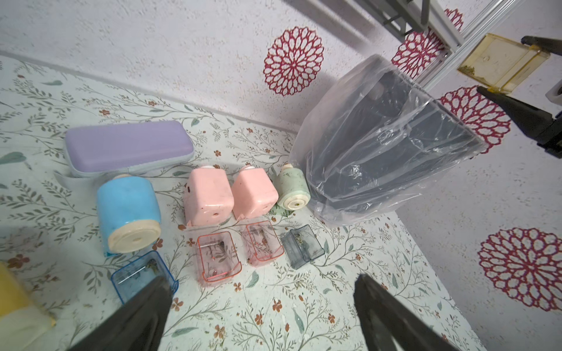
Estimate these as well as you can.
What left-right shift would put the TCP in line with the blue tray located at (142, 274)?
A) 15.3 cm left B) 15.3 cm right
A
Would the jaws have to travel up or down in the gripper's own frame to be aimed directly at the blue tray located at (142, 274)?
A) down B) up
A
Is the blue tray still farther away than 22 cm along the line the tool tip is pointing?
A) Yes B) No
B
